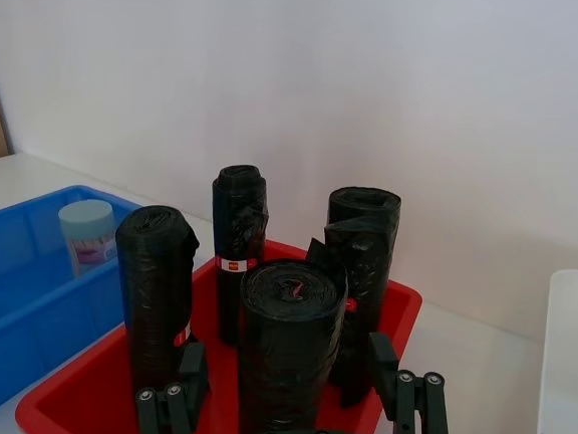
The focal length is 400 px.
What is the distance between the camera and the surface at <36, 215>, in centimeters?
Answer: Roughly 42.6 cm.
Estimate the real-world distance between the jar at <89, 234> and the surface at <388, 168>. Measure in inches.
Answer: Roughly 11.9 in.
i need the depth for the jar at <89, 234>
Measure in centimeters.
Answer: Roughly 37.7 cm.
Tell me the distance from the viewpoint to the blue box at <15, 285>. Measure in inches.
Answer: Roughly 15.8 in.
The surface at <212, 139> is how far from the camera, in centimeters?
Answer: Roughly 50.5 cm.
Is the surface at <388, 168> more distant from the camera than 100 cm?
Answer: No.
